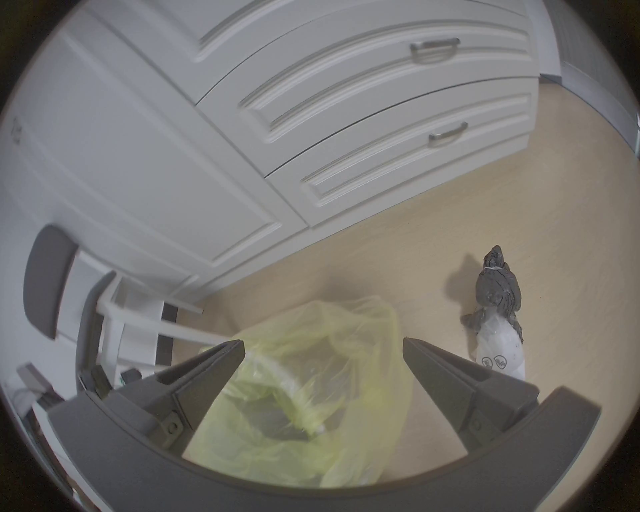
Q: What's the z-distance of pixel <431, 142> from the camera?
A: 296 millimetres
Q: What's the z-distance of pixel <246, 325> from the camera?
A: 526 millimetres
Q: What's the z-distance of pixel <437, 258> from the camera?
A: 341 millimetres
